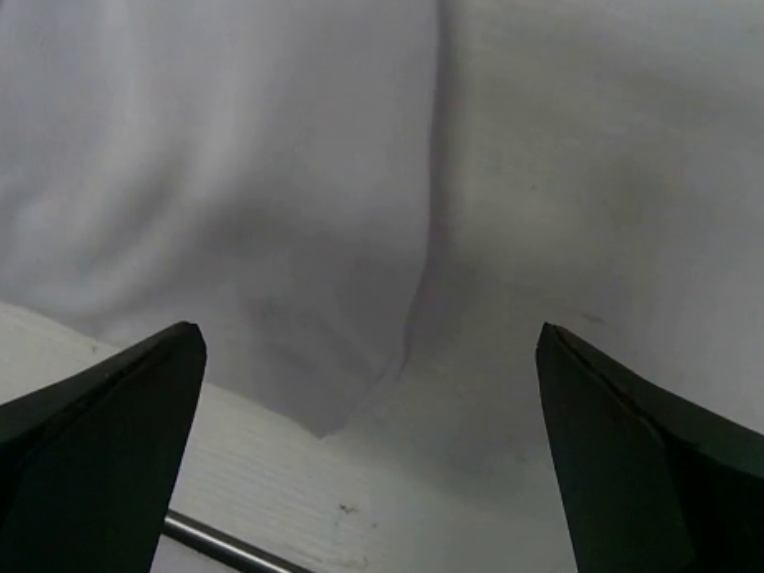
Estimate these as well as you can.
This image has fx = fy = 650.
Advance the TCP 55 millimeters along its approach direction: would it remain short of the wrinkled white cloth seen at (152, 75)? Yes.
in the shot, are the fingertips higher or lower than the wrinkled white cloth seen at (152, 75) Lower.
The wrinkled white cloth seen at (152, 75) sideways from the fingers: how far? 0.061 meters left.
